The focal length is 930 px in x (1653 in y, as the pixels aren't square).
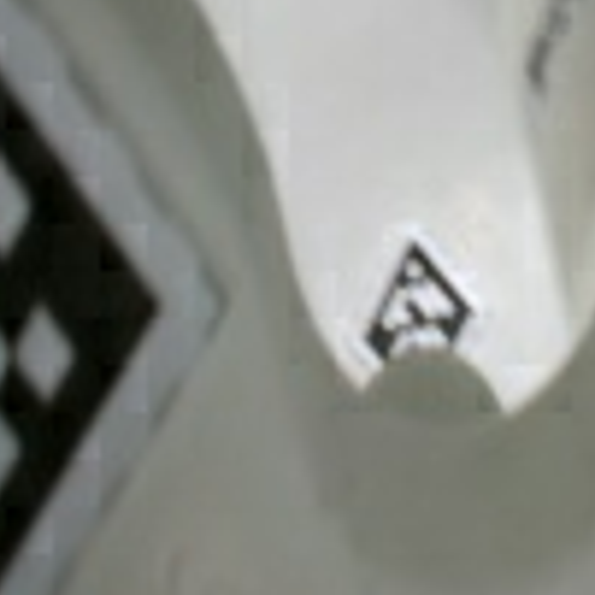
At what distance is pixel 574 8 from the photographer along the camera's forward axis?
159mm

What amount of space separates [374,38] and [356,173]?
0.77 inches

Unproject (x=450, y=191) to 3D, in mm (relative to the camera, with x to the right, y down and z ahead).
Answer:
(37, -14, 224)

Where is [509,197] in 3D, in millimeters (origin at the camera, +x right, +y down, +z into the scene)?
(52, -14, 223)

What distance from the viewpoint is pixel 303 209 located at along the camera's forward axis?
22.7 centimetres

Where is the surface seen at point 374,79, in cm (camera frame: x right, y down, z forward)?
(1.8, -2.9, 21.8)

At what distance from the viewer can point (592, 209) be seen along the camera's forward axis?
0.424ft

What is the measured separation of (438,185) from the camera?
0.224 m

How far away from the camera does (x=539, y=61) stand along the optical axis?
0.171 metres

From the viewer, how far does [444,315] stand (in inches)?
9.13

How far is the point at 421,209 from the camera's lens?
0.740 feet

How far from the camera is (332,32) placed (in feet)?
0.709

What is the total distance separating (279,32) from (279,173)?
0.78 inches

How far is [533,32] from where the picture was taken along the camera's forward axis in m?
0.179
